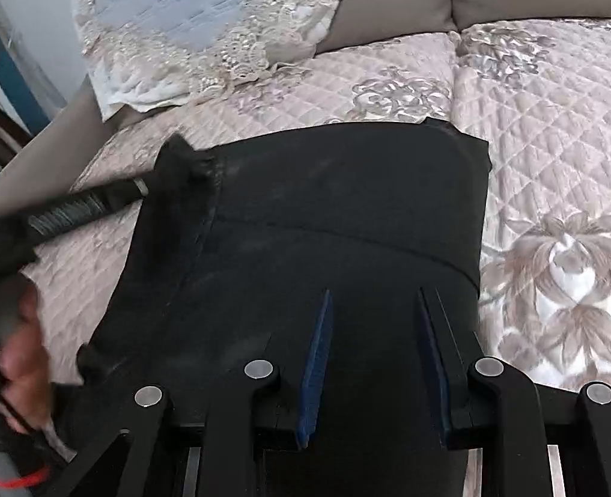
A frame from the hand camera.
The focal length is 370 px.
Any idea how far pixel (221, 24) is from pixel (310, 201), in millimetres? 432 millimetres
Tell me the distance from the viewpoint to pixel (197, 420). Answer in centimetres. 7.3 centimetres
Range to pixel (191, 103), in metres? 0.568 metres
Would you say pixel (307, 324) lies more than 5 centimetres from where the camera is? Yes
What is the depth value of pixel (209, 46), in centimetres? 49.8 centimetres
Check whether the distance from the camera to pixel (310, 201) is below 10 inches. Yes
